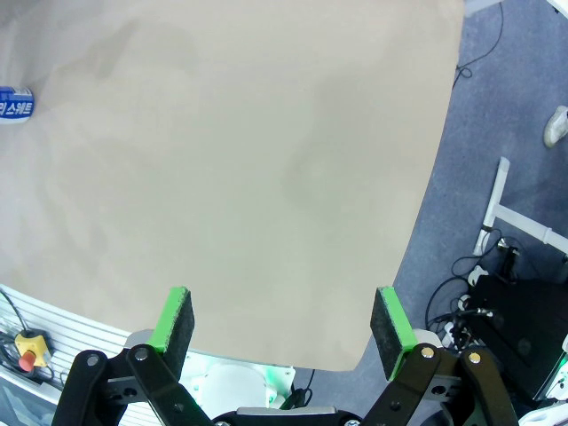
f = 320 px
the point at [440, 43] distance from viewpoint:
352mm
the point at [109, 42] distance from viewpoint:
329mm
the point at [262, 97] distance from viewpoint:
365mm
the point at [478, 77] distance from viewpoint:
1220mm
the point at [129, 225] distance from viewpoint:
401mm
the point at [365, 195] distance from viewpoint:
407mm
